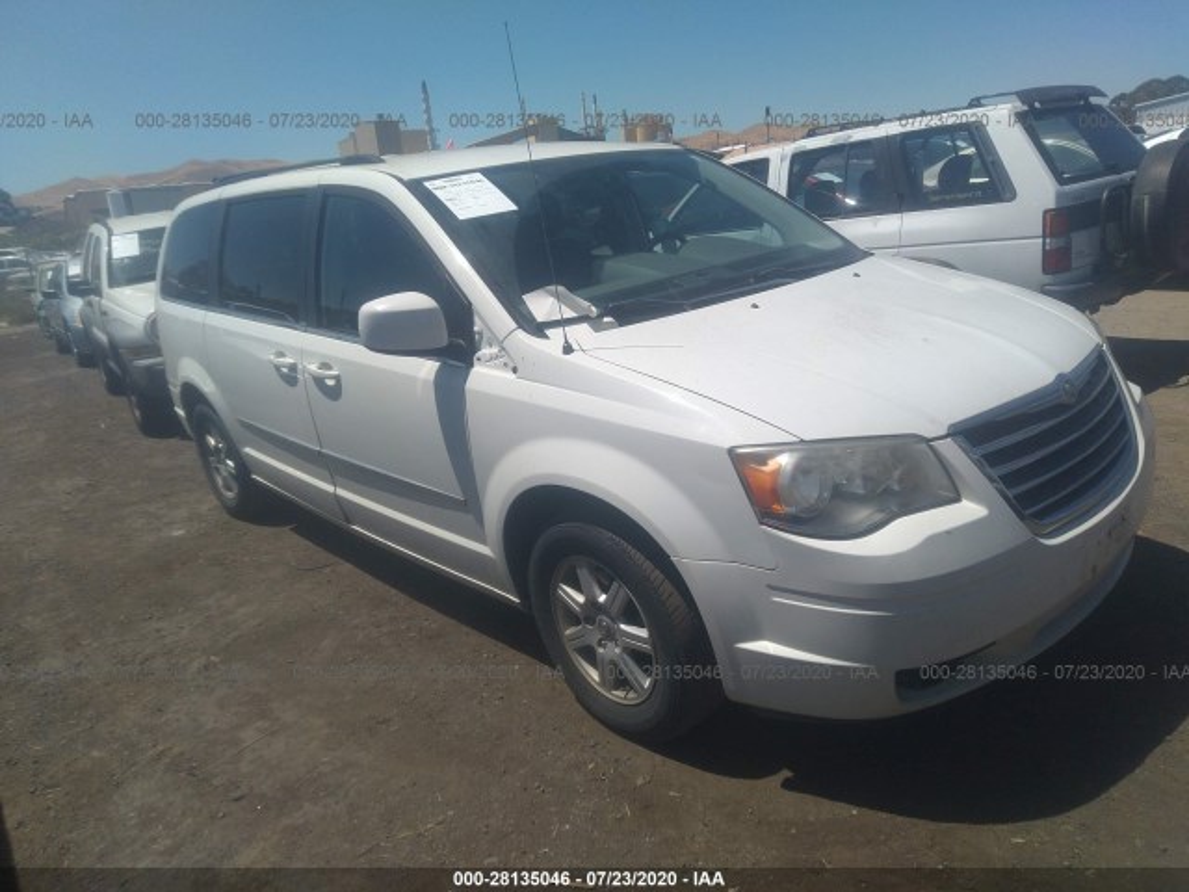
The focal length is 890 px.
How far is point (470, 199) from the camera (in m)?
3.350
